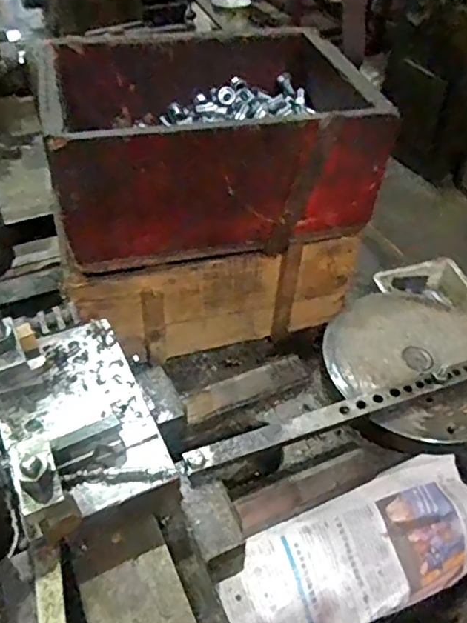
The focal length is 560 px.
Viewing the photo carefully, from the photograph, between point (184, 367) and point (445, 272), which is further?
point (445, 272)

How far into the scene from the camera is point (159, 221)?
1.889 feet

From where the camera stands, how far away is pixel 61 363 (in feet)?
1.581

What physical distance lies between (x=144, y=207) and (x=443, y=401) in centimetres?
34.7

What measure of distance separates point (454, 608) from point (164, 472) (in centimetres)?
114.5

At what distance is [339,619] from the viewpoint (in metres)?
0.529

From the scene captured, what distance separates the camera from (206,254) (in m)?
0.629

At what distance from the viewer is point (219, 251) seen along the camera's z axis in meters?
0.631

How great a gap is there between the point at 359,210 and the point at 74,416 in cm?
39.9

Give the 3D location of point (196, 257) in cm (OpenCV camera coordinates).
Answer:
(-4.1, -6.1, 62.9)

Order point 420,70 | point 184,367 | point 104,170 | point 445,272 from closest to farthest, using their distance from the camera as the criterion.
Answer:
1. point 104,170
2. point 184,367
3. point 445,272
4. point 420,70

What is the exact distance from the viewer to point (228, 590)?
0.518 metres

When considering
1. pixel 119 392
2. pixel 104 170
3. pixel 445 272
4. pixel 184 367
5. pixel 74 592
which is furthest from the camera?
pixel 445 272

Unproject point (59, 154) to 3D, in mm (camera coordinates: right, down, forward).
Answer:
(-157, -142, 505)

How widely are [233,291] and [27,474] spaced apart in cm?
38.9

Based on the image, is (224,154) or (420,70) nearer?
(224,154)

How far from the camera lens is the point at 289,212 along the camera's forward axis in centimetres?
62.5

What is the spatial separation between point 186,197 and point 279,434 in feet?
0.830

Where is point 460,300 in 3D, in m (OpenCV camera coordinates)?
(0.337, -0.016, 0.833)

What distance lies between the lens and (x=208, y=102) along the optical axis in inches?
27.88

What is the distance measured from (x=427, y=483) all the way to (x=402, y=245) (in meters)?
2.327

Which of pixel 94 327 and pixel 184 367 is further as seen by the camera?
pixel 184 367

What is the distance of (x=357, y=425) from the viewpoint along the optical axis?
0.549 meters
